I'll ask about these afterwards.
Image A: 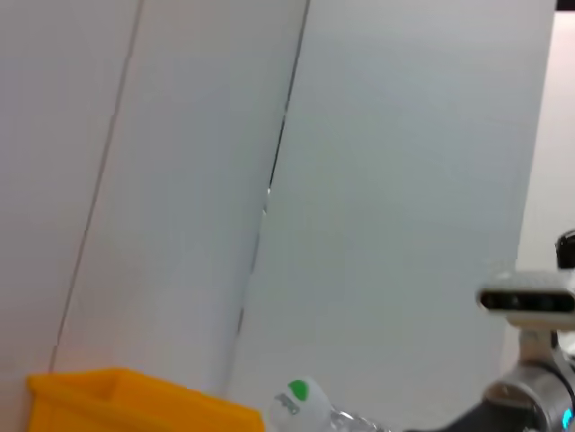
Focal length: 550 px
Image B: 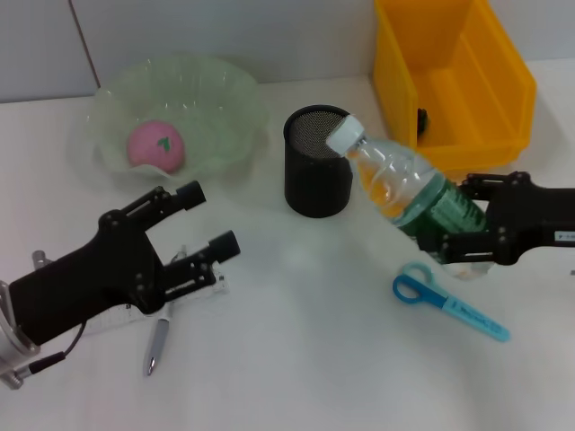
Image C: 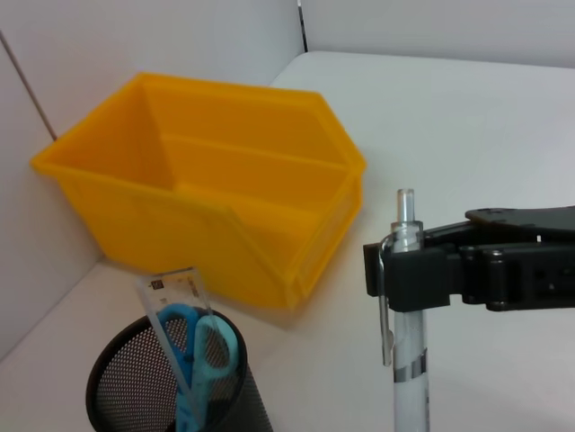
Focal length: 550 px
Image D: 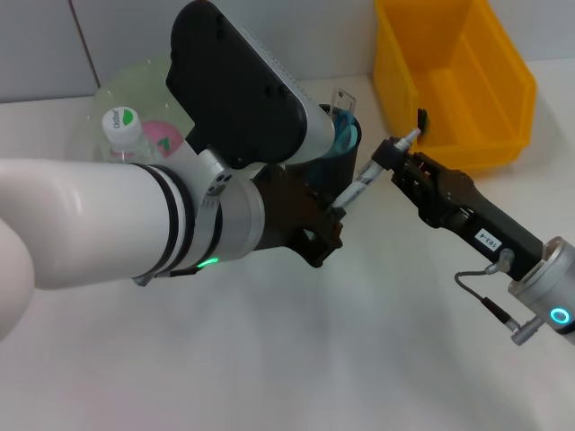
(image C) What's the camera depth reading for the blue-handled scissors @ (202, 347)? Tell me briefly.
Maybe 289 millimeters.
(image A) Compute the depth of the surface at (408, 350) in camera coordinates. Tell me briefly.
Roughly 811 millimeters from the viewpoint.
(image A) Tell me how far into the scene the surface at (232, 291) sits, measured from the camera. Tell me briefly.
I'd estimate 871 millimeters.
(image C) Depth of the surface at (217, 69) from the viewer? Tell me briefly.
About 599 millimeters from the camera.
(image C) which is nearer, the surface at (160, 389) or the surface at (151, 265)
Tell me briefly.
That would be the surface at (160, 389).
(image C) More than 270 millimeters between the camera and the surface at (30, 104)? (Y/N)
Y.
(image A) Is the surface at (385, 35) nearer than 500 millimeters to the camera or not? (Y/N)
N.
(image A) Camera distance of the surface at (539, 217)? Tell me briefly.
Somewhere near 2567 millimeters.
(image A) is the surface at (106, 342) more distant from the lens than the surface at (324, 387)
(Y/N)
N.
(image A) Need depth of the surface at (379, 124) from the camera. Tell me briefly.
Close to 882 millimeters.
